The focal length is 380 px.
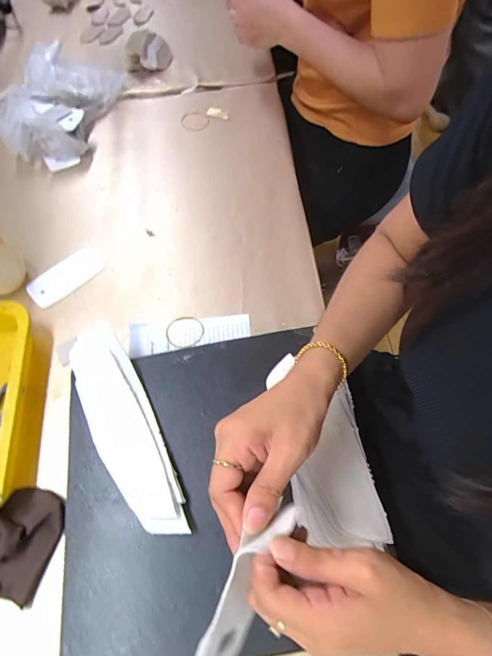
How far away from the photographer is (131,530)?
0.346 metres

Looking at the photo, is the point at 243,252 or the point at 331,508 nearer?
the point at 331,508

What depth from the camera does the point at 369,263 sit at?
36.4 cm

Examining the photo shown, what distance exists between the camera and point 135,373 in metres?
0.414

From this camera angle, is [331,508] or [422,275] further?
[331,508]

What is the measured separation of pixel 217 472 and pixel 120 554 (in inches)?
7.16

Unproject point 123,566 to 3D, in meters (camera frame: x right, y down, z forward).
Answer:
(-0.114, 0.221, 0.331)

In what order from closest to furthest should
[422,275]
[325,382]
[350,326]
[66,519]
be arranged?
[422,275], [325,382], [350,326], [66,519]

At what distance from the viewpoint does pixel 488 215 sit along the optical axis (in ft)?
0.673

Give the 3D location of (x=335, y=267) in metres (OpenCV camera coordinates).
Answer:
(0.279, -0.182, 1.191)

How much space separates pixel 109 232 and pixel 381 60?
441 millimetres

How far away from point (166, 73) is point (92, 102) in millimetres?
149

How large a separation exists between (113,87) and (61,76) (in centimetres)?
8.3

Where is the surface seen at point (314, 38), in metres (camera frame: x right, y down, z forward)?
(0.107, -0.440, 0.629)

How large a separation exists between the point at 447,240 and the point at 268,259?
32.6 cm

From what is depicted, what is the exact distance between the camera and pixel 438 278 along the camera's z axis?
0.779 feet

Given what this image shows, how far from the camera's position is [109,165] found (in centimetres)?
63.2

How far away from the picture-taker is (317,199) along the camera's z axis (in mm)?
739

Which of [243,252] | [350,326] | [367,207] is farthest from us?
[367,207]

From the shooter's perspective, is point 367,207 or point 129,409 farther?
point 367,207

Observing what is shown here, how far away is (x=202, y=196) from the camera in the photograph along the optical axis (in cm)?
61.0

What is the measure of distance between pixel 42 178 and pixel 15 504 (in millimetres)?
493

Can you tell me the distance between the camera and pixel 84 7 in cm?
86.1
